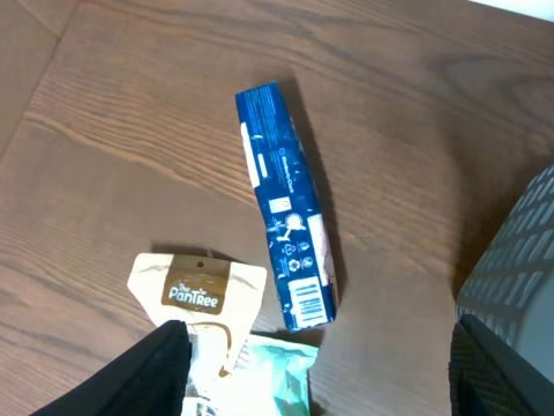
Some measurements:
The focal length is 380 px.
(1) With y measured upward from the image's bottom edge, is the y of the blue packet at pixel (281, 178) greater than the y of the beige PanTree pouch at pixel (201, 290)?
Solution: yes
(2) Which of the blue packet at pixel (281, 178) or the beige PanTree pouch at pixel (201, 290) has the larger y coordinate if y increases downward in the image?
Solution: the beige PanTree pouch
